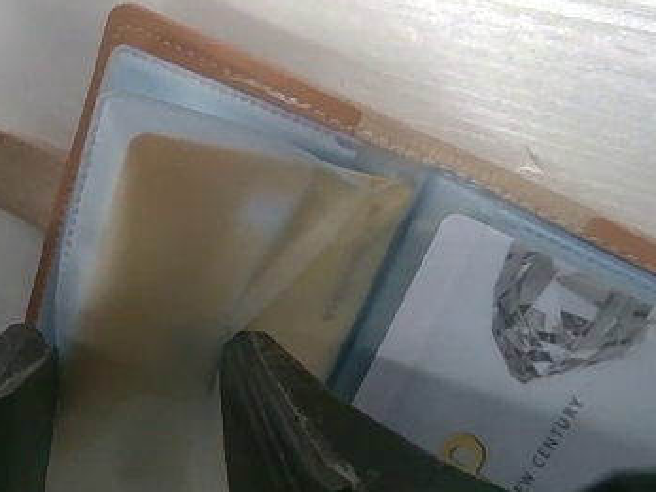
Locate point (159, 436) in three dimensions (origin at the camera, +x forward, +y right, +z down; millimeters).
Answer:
(149, -31, 35)

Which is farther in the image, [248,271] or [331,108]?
[331,108]

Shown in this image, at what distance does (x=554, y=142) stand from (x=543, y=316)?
32 mm

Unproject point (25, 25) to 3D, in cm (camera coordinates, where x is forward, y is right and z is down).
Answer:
(21.0, -8.2, -6.0)

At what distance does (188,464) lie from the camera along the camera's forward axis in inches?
5.99

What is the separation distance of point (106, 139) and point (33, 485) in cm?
6.1

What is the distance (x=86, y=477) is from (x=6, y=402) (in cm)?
5.3

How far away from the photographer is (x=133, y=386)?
0.145 metres

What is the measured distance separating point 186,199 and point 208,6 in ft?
0.221

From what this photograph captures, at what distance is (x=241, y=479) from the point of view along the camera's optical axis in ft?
0.422

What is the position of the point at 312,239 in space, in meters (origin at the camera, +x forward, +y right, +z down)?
(0.147, -0.003, -0.001)

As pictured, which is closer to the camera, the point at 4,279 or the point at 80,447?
the point at 80,447

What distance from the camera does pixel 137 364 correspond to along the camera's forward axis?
0.473 feet

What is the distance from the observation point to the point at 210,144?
0.462 feet

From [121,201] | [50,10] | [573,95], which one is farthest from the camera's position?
[50,10]

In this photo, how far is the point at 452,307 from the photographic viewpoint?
0.158 metres

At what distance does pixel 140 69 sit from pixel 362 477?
0.104 meters

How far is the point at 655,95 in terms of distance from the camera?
0.155 metres

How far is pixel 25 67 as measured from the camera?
0.695ft

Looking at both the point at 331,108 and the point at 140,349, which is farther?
the point at 331,108

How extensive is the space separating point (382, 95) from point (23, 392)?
0.098m

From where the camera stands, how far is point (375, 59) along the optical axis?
6.82 inches

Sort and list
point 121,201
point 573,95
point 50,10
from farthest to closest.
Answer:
point 50,10 > point 573,95 > point 121,201
